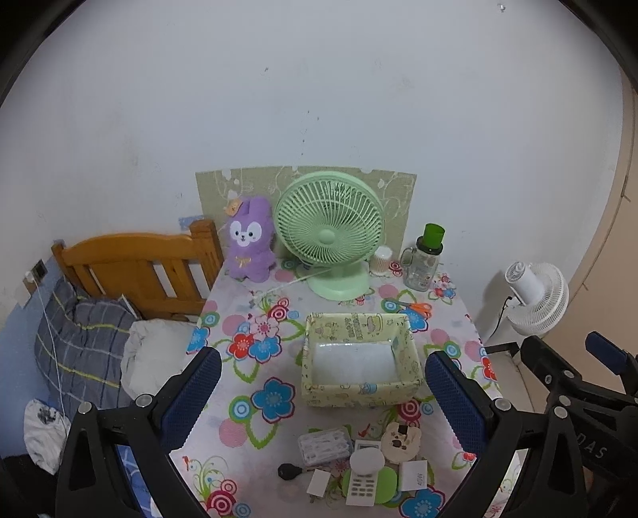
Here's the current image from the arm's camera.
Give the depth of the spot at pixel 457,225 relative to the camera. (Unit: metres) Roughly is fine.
0.67
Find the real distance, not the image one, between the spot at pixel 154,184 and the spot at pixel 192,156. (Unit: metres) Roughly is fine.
0.16
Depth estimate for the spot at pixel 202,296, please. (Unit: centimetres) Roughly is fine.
84
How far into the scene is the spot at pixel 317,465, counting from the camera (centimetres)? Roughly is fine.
32
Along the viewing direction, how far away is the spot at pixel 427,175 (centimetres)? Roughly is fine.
57
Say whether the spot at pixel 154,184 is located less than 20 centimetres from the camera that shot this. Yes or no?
No
